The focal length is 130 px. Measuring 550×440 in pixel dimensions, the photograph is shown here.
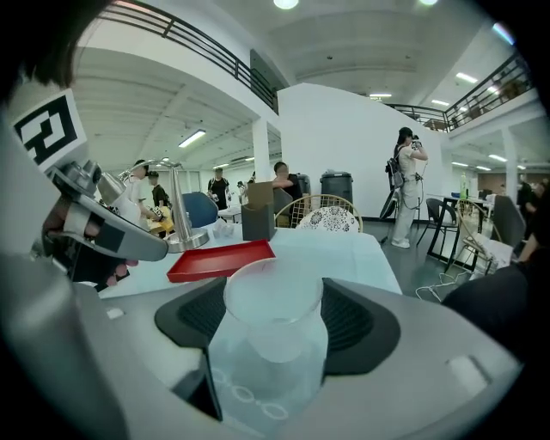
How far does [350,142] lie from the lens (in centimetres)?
233.0

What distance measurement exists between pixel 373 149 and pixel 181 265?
3330 millimetres

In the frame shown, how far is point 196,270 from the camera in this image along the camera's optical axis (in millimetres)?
217

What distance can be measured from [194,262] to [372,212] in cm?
314.2

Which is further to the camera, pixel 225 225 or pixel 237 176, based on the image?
pixel 237 176

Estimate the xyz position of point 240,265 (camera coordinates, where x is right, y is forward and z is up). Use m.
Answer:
(-0.061, 0.230, -0.092)

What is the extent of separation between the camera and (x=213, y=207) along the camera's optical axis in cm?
120.6

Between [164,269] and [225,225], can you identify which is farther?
[225,225]

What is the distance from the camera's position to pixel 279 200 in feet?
5.909

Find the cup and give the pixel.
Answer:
[271,340]

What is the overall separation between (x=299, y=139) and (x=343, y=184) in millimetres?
1633

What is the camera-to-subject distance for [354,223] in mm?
641

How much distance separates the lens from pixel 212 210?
119.4 centimetres

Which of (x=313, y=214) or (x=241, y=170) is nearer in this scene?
(x=313, y=214)

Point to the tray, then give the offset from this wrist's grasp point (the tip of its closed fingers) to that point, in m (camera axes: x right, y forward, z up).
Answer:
(221, 260), offset (-0.100, 0.144, -0.038)

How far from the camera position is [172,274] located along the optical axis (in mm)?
176

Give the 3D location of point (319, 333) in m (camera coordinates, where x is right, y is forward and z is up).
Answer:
(0.047, 0.103, -0.119)

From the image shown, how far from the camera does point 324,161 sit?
2669 millimetres

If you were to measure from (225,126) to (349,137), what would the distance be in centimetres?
305.5
